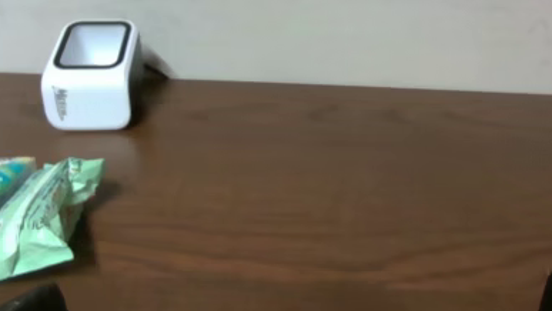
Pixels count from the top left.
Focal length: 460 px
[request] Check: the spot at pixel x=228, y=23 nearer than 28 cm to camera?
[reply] no
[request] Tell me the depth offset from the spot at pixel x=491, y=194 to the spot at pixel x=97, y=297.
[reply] -9.6 cm
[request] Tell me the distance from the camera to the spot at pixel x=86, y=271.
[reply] 32.9 cm
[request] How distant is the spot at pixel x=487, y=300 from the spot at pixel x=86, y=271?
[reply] 27.5 cm
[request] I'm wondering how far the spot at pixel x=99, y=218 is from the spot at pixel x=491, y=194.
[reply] 33.6 cm
